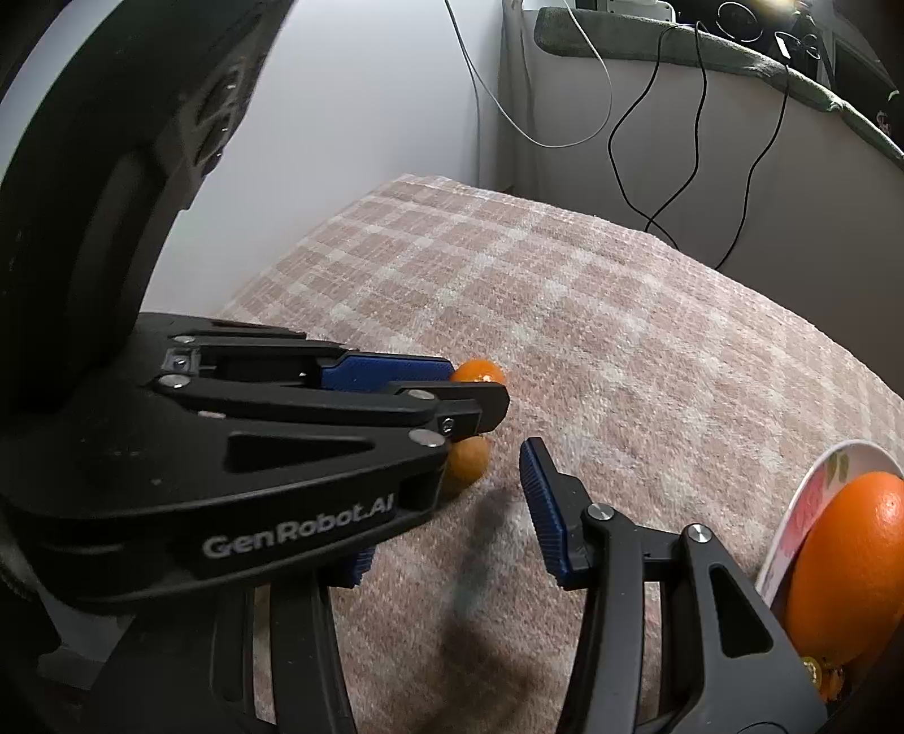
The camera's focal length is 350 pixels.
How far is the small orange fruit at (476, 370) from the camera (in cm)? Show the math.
Physical size ≈ 1.9 cm
Opposite edges: (456, 369), (502, 372)
Size in pixels = √((502 - 456)² + (372 - 369)²) = 46 px
Depth = focal length × physical size / size in pixels = 350 × 1.9 / 46 = 14.5 cm
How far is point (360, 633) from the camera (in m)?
0.092
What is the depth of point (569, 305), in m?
0.181
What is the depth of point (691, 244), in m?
0.410
